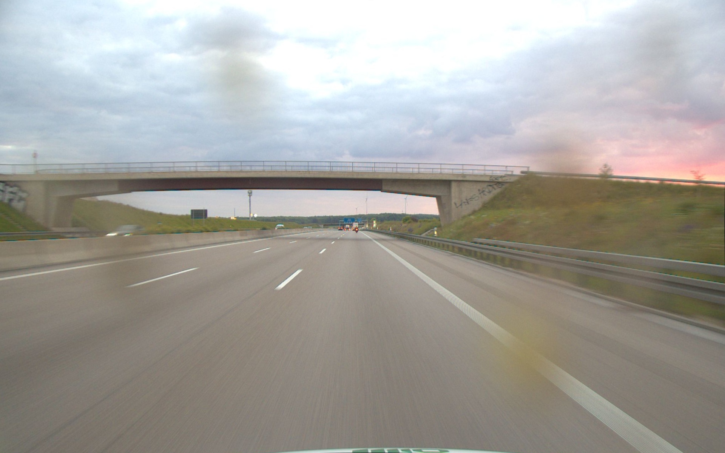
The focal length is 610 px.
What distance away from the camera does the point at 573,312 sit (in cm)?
1113

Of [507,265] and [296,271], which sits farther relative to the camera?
[507,265]

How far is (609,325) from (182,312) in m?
6.99

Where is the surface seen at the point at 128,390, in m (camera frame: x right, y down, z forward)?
(-2.19, 1.46, 5.57)

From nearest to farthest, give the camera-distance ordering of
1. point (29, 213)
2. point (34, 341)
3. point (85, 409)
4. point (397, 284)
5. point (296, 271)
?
point (85, 409) → point (34, 341) → point (397, 284) → point (296, 271) → point (29, 213)

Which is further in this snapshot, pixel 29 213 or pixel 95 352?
pixel 29 213

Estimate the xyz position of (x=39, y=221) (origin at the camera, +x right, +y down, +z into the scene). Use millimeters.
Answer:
(-34865, -89, 64631)

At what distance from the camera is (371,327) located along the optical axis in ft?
30.3

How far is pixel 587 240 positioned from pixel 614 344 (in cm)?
1756

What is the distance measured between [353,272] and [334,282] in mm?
3125

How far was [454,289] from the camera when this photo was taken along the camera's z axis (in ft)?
48.6

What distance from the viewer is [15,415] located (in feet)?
16.0

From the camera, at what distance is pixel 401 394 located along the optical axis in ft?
18.0

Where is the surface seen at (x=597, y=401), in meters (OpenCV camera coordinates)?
(2.02, 1.50, 5.37)

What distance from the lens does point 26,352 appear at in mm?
7272

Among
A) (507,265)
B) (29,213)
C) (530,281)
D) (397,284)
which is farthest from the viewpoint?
(29,213)

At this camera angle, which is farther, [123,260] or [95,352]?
[123,260]

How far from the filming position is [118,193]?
6962cm

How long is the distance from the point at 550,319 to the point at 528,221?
28383mm

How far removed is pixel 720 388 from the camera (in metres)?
5.90

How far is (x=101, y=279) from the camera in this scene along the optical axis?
16.0 m

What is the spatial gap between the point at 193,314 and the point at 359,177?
56455mm

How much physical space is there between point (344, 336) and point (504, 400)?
3.38m
